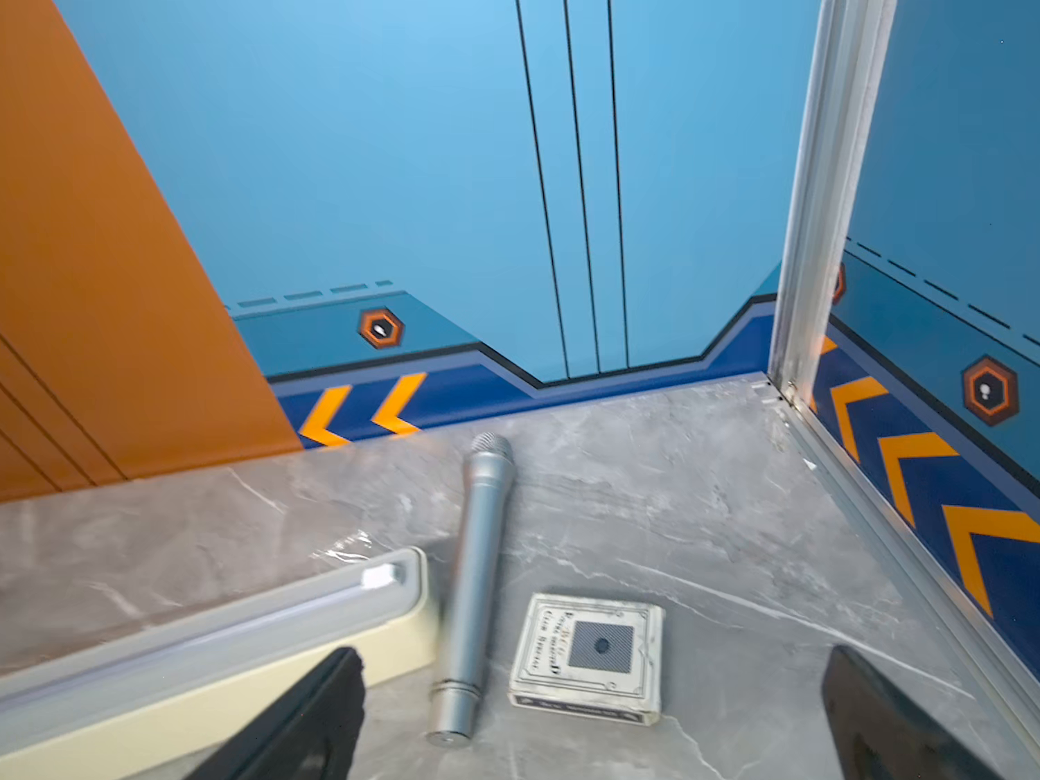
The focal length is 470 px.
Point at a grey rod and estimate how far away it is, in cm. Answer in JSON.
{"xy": [459, 670], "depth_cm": 29.5}
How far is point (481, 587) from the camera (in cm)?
34.2
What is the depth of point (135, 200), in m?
0.40
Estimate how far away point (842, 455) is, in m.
0.48
